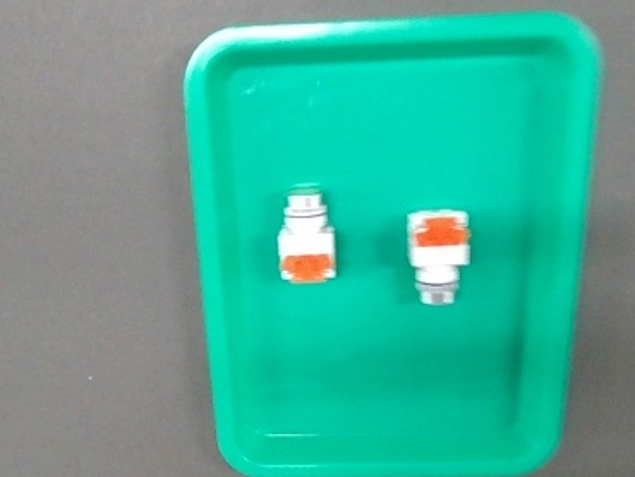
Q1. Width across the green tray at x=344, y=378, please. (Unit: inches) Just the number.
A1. 10.4

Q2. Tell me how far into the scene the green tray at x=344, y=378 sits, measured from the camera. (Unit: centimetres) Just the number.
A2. 53.0

